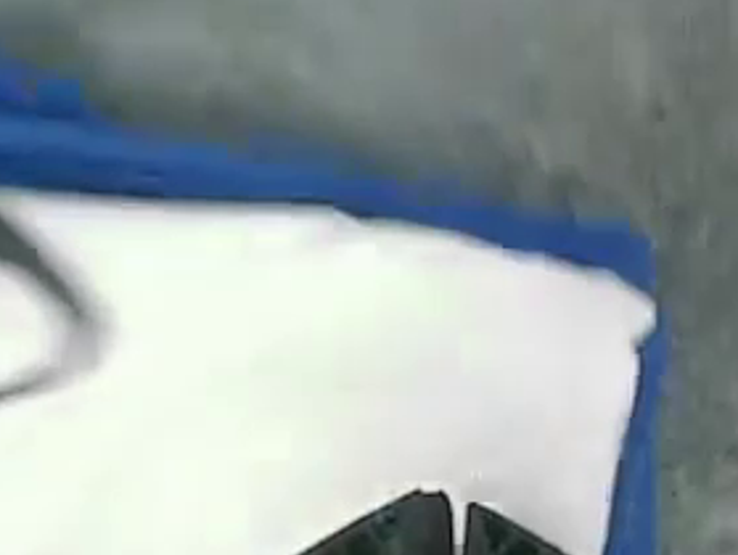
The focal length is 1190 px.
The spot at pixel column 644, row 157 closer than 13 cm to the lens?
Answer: no
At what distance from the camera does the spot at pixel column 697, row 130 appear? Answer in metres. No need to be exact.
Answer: 0.20 m
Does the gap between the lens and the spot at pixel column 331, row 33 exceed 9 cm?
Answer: yes
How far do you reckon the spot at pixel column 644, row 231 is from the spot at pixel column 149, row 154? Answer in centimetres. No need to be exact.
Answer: 8 cm
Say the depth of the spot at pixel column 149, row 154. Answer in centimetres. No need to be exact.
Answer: 16 cm
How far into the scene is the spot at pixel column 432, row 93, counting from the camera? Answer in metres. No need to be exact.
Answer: 0.19 m
